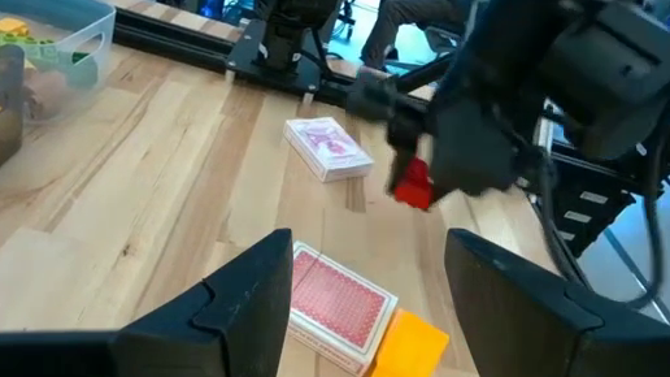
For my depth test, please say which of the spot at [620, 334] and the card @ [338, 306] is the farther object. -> card @ [338, 306]
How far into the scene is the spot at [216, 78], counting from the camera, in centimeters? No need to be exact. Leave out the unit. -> 55
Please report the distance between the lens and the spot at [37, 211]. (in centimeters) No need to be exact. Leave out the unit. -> 31
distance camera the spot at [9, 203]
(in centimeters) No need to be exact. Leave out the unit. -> 31
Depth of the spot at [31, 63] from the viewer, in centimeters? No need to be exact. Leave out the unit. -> 33
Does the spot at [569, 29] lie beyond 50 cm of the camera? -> No
